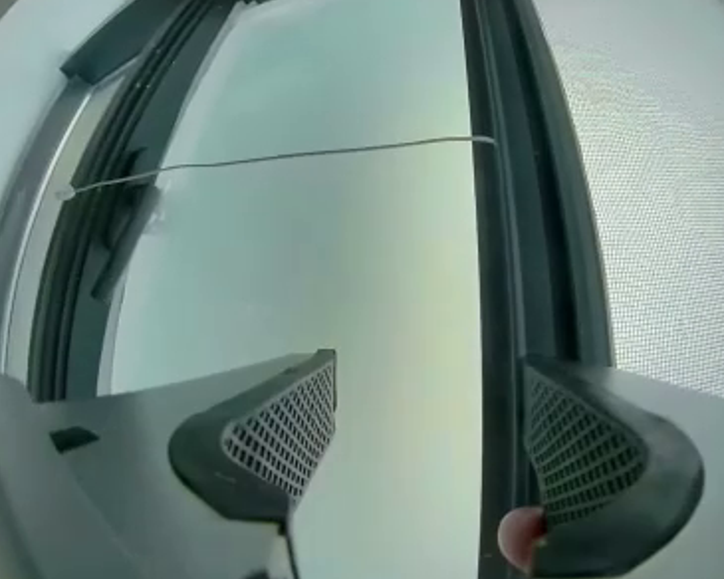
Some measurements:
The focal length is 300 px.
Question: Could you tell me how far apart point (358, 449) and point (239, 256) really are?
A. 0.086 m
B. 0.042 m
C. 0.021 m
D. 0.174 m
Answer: D. 0.174 m

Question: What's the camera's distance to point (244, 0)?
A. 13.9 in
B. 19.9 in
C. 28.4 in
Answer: A. 13.9 in

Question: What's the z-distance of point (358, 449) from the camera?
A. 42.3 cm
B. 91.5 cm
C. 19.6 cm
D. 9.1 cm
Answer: C. 19.6 cm

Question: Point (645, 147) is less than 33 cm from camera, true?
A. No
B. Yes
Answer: B. Yes

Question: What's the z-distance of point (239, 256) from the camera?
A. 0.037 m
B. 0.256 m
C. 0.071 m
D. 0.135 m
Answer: B. 0.256 m

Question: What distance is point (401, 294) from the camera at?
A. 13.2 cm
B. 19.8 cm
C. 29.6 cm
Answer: B. 19.8 cm

